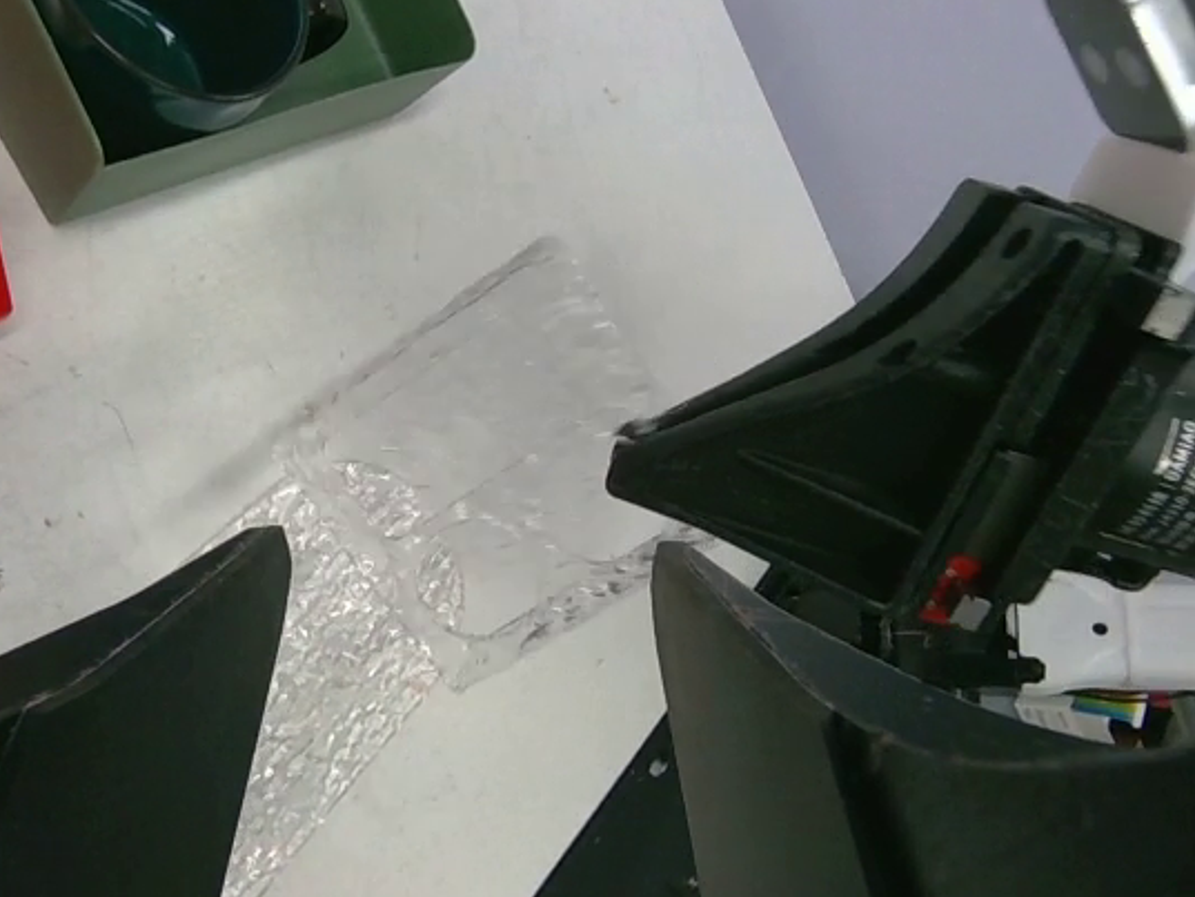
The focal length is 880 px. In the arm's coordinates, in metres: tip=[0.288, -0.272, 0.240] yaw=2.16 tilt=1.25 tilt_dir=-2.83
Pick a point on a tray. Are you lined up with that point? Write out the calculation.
Tray: at (408, 38)
Going straight down, the gripper lands at: (97, 621)
Offset right in the image ~ 0.096 m
Offset up in the image ~ 0.281 m
Image right, in the arm's axes = (cos(yaw), sin(yaw)) = (cos(2.16), sin(2.16)) = (-0.556, 0.831)
Image up, in the arm's axes = (-sin(yaw), cos(yaw)) = (-0.831, -0.556)
Move = offset right * image right + offset up * image up = 0.096 * (-0.556, 0.831) + 0.281 * (-0.831, -0.556) = (-0.287, -0.076) m
Target = tip + move = (0.288, -0.272) + (-0.287, -0.076) = (0.001, -0.348) m
Length of the move = sqrt((-0.287)**2 + (-0.076)**2) = 0.297 m
Lined up (within 0.02 m)? 0.297 >= 0.02, so no
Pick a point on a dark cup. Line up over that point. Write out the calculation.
Dark cup: at (181, 12)
Going straight down, the gripper lands at: (97, 621)
Offset right in the image ~ -0.010 m (measured parallel to the ground, though from here the point appears right of the landing spot)
Offset up in the image ~ 0.234 m
Image right, in the arm's axes = (cos(yaw), sin(yaw)) = (cos(2.16), sin(2.16)) = (-0.556, 0.831)
Image up, in the arm's axes = (-sin(yaw), cos(yaw)) = (-0.831, -0.556)
Move = offset right * image right + offset up * image up = -0.010 * (-0.556, 0.831) + 0.234 * (-0.831, -0.556) = (-0.189, -0.138) m
Target = tip + move = (0.288, -0.272) + (-0.189, -0.138) = (0.099, -0.410) m
Length of the move = sqrt((-0.189)**2 + (-0.138)**2) = 0.234 m
Lined up to begin with (within 0.02 m)? 0.234 >= 0.02, so no
